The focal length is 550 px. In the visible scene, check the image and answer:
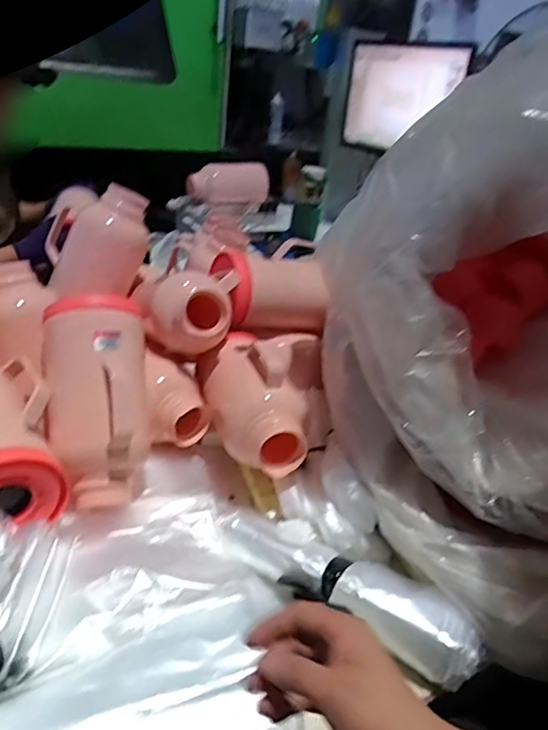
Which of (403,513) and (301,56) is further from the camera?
(301,56)

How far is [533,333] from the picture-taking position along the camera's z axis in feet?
2.800

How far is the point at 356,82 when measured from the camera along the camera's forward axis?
5.365 feet

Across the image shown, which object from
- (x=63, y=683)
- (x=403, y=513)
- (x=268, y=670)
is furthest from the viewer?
(x=403, y=513)

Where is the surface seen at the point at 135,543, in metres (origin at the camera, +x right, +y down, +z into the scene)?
(-0.163, 0.209, 0.641)

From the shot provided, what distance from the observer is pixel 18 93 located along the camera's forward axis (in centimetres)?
124.7

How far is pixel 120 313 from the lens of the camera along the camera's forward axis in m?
0.716

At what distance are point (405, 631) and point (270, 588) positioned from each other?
0.536 ft

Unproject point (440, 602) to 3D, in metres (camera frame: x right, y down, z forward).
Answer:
(0.185, 0.263, 0.605)

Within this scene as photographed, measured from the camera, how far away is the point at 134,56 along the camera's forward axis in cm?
186.2

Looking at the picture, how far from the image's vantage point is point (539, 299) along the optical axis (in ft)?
2.652

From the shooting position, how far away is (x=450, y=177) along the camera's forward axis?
542 mm

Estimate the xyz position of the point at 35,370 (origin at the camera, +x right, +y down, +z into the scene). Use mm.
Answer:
(-304, 7, 697)

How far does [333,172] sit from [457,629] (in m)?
1.522

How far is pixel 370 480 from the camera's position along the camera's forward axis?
684 mm

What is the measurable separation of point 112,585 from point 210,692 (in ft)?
0.489

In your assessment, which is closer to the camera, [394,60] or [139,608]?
[139,608]

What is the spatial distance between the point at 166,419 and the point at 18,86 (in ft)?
3.109

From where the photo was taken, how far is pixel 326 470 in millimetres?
737

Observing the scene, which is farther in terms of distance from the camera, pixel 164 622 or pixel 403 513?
pixel 403 513

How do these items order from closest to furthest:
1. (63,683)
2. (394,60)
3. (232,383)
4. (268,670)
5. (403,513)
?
1. (268,670)
2. (63,683)
3. (403,513)
4. (232,383)
5. (394,60)

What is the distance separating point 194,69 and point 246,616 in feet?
6.212

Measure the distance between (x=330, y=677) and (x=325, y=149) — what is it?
1726 mm
